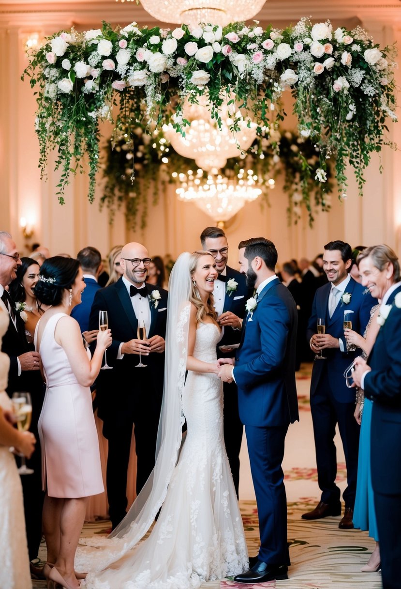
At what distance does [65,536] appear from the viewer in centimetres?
361

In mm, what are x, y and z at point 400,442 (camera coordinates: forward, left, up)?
(3041, -906, -671)

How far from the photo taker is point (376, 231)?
11.0m

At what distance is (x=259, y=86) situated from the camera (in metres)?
4.54

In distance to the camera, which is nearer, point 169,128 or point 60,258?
point 60,258

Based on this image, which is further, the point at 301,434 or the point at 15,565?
the point at 301,434

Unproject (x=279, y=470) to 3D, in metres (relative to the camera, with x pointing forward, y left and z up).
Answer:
(3.83, -0.45, -1.00)

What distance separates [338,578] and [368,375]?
1.44 m

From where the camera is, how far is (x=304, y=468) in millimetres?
6375

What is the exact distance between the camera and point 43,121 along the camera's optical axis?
4.59 meters

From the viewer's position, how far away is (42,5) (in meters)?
10.5

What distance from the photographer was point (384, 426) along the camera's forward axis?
3104 millimetres

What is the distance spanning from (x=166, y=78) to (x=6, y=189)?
6901 millimetres

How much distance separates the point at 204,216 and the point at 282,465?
868 centimetres

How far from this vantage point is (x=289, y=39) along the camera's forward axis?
439 centimetres

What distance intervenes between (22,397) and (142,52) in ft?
8.63

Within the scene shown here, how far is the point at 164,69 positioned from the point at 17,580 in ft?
10.4

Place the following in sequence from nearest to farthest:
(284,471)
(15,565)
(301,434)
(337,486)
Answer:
(15,565), (337,486), (284,471), (301,434)

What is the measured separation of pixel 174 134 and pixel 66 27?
7.89 ft

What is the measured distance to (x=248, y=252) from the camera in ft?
12.8

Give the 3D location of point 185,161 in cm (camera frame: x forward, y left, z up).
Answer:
(1332, 29, 263)

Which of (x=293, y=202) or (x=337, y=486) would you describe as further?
(x=293, y=202)

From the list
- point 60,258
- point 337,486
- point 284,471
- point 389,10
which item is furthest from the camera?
point 389,10
